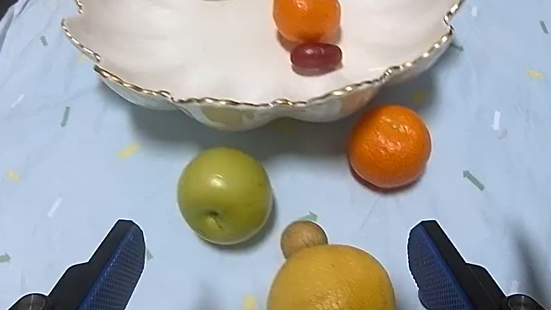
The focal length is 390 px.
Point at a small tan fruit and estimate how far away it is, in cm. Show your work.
Location: (300, 235)
Endpoints: (280, 244), (322, 228)
Size in the image = sqrt((322 - 280)**2 + (244 - 228)**2) = 45 px
Physical size ~ 2.1 cm
Depth = focal length * physical size / size in the image = 390 * 2.1 / 45 = 18.2 cm
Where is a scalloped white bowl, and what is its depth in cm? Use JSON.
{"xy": [164, 47], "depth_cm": 28.5}
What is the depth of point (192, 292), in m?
0.18
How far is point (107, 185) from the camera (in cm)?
22.4
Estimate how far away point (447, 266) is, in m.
0.09
